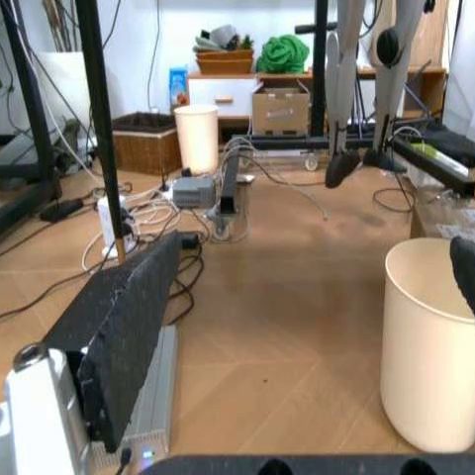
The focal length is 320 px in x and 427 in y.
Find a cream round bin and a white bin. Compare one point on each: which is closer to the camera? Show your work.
Cream round bin: at (440, 370), depth ≈ 50.6 cm
White bin: at (197, 121), depth ≈ 171.6 cm
Compare the depths: 50.6 < 171.6
Closer to the camera: cream round bin
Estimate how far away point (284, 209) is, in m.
1.460
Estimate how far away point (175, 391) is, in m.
0.699
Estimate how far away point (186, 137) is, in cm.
175.1
